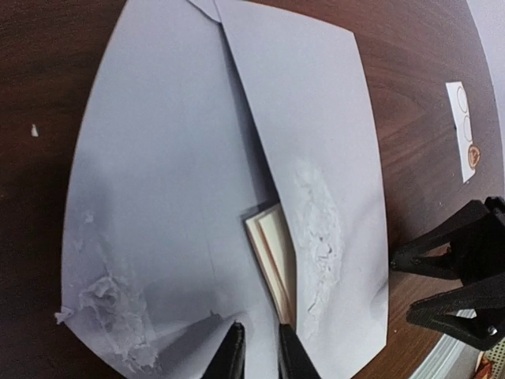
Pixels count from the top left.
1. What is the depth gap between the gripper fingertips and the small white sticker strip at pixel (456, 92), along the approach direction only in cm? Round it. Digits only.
21
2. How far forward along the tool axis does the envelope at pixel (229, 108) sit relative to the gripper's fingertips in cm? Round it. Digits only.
4
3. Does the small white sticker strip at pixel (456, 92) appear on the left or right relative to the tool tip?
right
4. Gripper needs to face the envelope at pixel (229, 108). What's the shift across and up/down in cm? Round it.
1 to the left; 8 up
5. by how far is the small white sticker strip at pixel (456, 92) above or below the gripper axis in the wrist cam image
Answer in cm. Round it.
10 up
